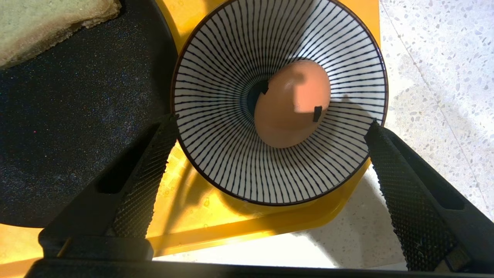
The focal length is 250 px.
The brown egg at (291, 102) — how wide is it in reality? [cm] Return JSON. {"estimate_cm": 3.7}
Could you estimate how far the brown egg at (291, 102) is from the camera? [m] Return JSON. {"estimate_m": 0.144}
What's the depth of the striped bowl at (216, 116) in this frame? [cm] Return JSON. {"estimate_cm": 15.9}
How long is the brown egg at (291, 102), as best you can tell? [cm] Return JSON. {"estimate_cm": 5.8}
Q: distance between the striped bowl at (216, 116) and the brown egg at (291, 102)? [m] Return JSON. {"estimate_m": 0.049}
